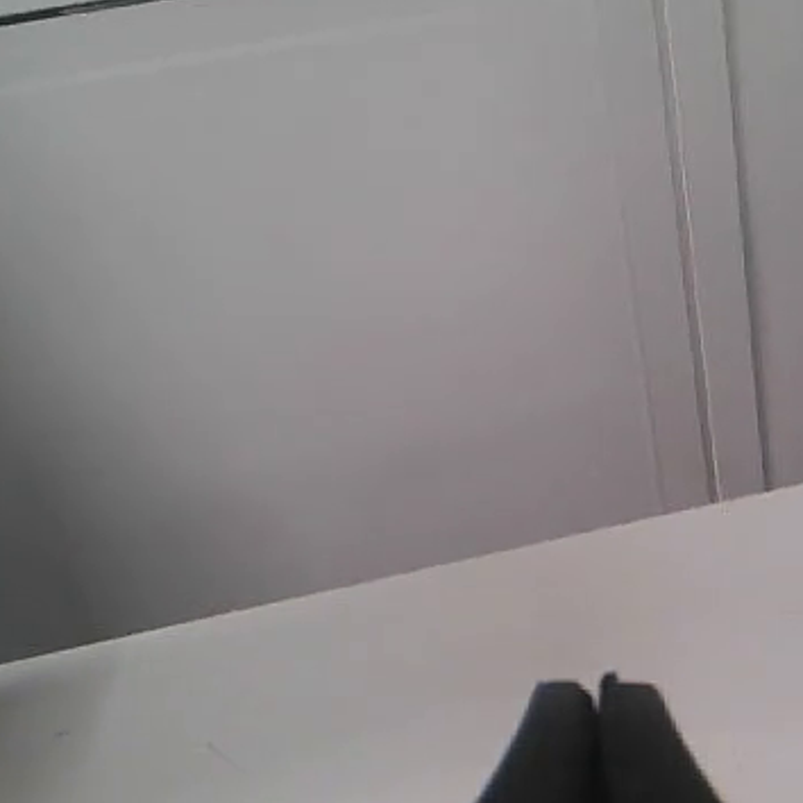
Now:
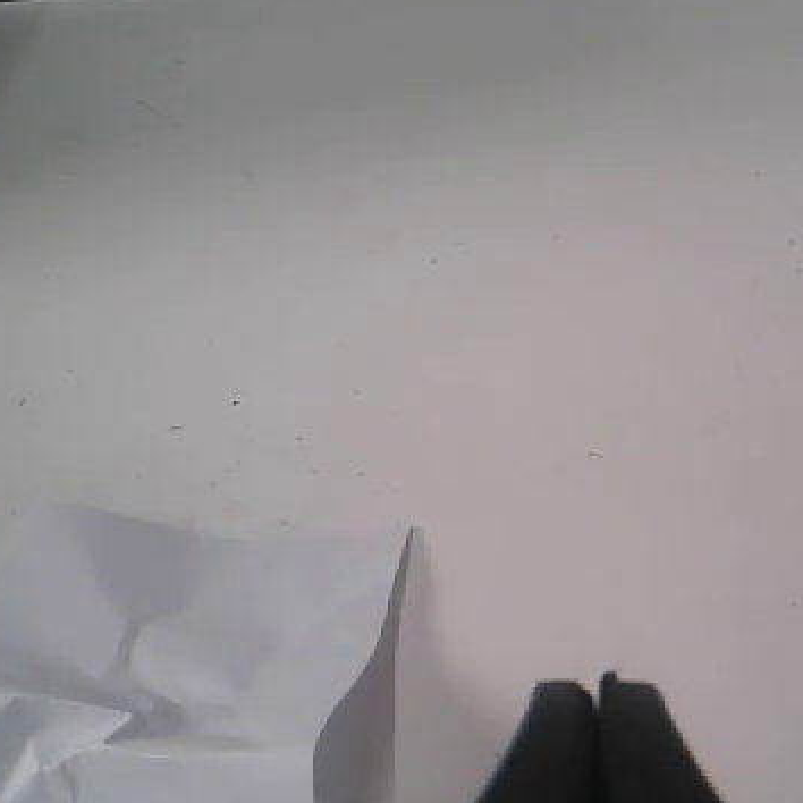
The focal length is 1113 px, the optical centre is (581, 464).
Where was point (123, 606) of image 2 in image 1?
out of view
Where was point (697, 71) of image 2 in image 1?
[676, 658]
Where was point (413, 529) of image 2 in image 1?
out of view
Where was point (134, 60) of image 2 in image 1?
[202, 697]
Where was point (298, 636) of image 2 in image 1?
out of view
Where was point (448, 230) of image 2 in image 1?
out of view
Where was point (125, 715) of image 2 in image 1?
out of view
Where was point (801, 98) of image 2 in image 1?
[767, 680]
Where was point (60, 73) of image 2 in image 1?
[139, 719]
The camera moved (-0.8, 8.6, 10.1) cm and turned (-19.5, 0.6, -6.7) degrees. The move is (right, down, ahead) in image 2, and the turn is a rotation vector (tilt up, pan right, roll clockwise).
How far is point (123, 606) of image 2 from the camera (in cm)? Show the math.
Same point in image 1: out of view, so can't triangulate
Depth: about 29.6 cm
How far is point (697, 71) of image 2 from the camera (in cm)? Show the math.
Same point in image 1: (676, 658)
Lens distortion: small
With the camera's turn undone = (676, 658) rotated by (19.5, -0.6, 6.7) degrees = (663, 285)
Disparity in y = 285 - 71 = 214 px
Pixels from centre = 285 - 464 = -179 px
Depth = (focal length * move down - pixels from centre * move ahead) / disparity = (1113 * 8.6 - (-179) * 10.1) / 214 = (9571.8 - (-1807.9)) / 214 = 11379.7 / 214 = 53.2 cm
